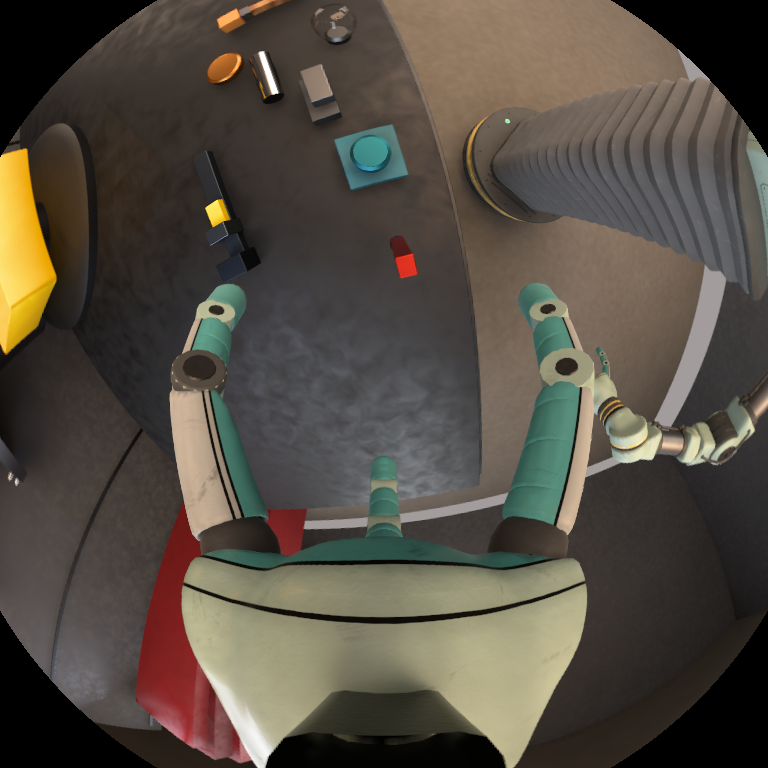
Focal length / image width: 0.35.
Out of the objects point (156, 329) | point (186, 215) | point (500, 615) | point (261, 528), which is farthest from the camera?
point (156, 329)

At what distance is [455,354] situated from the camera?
0.613 metres

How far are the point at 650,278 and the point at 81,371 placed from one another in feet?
12.520

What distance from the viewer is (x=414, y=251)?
468mm

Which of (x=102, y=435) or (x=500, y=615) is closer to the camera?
(x=500, y=615)

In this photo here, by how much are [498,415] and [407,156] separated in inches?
75.33

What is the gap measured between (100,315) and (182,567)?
1409 millimetres

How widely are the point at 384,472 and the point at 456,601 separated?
151 millimetres

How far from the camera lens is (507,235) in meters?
1.146

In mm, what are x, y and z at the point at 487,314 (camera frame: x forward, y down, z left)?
(1436, -400, -596)

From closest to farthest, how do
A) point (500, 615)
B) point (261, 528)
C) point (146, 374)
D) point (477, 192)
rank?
point (500, 615) → point (261, 528) → point (146, 374) → point (477, 192)

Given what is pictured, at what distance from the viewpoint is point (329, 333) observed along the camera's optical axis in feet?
1.896

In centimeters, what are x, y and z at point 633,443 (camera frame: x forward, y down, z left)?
(31.2, 10.2, -42.8)

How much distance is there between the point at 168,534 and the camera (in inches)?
48.19

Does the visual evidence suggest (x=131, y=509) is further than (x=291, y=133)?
Yes

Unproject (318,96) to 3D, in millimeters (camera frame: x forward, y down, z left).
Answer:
(234, -445, 101)

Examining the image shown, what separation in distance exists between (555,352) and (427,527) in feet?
11.455

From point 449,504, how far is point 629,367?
239.5 centimetres

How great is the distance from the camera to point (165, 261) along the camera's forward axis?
437 mm

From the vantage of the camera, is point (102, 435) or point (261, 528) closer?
point (261, 528)

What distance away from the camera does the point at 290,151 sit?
336mm

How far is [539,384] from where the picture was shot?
5.764 feet

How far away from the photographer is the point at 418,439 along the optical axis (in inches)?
31.46
